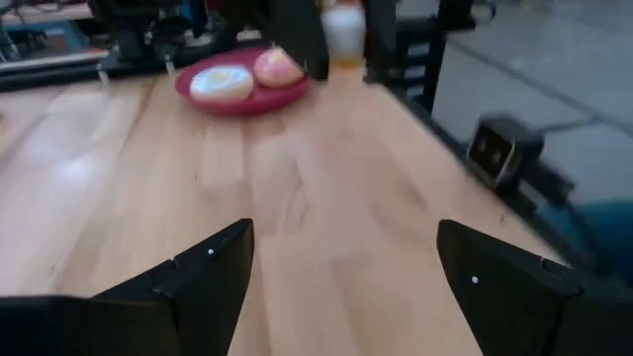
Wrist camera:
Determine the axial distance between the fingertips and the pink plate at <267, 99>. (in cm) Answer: 29.9
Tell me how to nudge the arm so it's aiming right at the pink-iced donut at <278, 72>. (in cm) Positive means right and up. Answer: [-6.6, +4.6]
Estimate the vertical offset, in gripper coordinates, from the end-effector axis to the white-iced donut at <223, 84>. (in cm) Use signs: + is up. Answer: +3.3
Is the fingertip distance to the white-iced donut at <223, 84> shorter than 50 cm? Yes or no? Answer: yes
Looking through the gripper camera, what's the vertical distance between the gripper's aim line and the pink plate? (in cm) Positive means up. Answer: +1.7
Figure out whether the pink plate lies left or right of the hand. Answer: left
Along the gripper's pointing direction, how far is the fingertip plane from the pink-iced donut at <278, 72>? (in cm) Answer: 35.6
